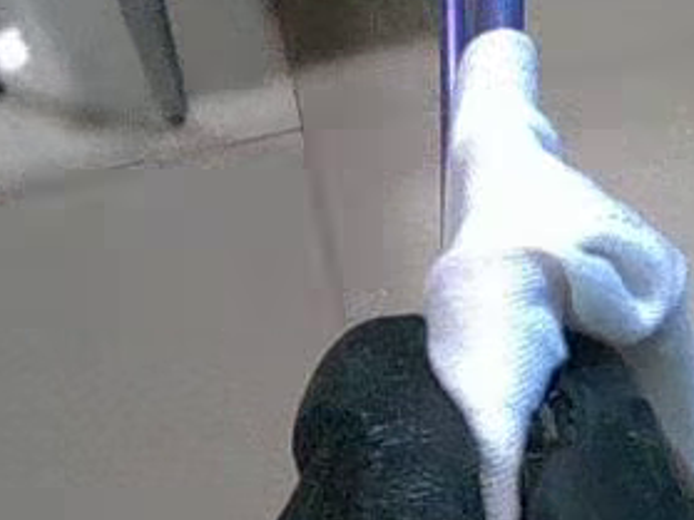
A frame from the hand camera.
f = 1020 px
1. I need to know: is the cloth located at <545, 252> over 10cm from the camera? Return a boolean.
False
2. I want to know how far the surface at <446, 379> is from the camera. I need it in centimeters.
About 7.4cm.
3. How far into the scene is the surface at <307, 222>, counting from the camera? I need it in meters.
About 1.103m.
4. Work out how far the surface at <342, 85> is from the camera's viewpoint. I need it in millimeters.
About 1212mm.
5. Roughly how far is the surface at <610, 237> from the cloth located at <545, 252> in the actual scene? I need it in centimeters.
About 0.6cm.
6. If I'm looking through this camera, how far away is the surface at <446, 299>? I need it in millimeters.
About 77mm.
